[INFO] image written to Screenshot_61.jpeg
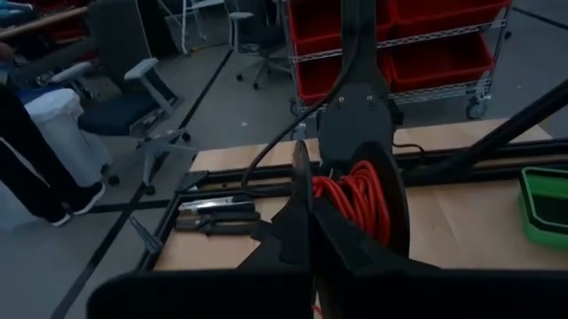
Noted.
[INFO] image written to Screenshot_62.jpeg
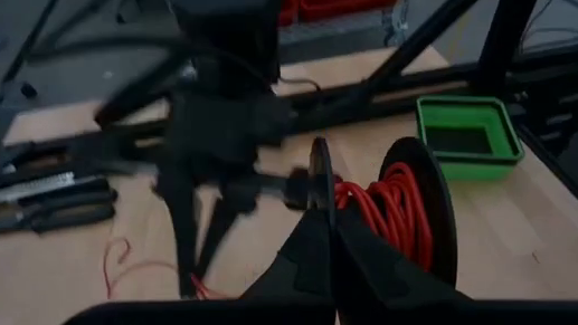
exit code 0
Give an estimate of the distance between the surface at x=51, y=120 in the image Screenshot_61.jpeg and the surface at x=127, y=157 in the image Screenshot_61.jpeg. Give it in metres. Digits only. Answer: 0.57
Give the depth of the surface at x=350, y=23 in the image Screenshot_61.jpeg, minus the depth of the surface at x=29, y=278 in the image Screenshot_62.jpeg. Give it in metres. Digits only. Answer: -0.08
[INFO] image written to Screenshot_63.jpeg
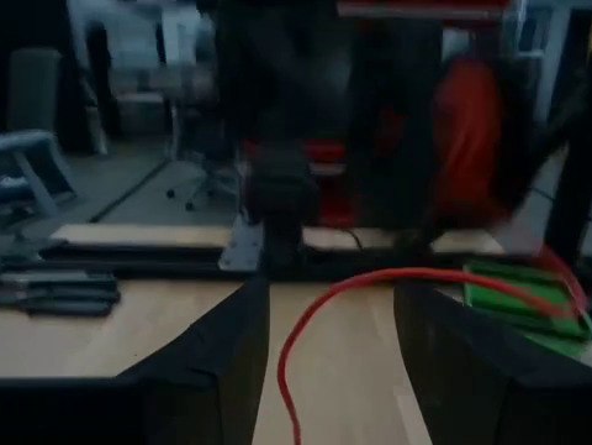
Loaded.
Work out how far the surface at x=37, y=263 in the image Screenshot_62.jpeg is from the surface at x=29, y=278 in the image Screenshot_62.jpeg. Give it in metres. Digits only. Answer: 0.02
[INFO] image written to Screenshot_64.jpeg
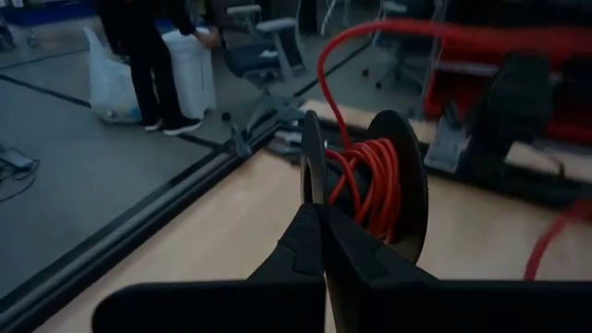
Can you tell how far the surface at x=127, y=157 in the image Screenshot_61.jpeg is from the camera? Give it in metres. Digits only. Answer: 2.24
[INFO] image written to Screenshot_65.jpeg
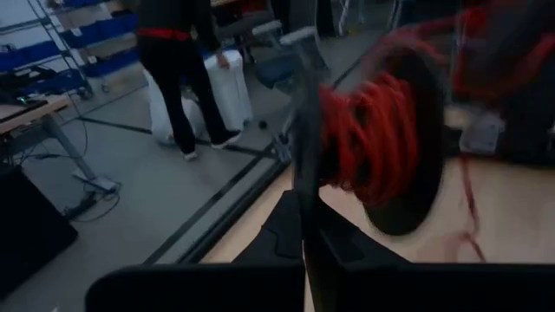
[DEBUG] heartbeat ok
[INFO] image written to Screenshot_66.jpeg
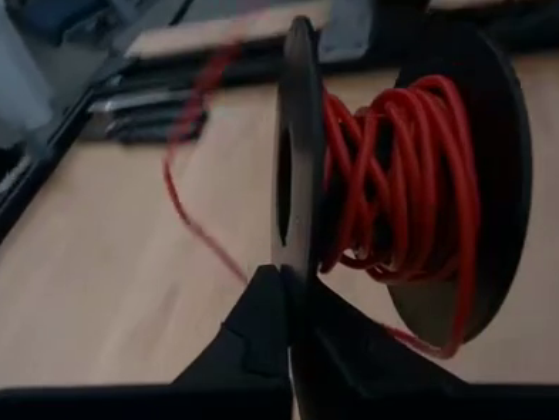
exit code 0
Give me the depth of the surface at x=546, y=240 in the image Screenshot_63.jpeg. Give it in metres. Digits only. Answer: 0.52
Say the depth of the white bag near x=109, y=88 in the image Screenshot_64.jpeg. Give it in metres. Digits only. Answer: 2.23
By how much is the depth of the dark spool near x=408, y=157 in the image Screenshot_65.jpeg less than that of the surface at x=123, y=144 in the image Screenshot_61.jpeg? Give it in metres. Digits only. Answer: 2.33
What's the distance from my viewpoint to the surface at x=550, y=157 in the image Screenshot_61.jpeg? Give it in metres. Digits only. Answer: 0.48
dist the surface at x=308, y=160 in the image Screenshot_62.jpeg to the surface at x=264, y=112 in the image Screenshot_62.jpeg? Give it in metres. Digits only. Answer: 0.28
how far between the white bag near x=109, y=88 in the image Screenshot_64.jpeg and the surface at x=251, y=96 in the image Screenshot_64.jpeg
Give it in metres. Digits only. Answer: 1.12
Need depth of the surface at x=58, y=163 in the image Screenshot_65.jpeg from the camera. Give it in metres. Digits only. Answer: 2.88
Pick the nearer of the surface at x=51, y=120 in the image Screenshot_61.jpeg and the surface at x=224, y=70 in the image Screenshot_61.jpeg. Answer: surface at x=51, y=120 in the image Screenshot_61.jpeg
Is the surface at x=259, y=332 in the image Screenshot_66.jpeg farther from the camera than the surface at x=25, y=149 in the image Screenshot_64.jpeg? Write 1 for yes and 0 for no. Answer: 0
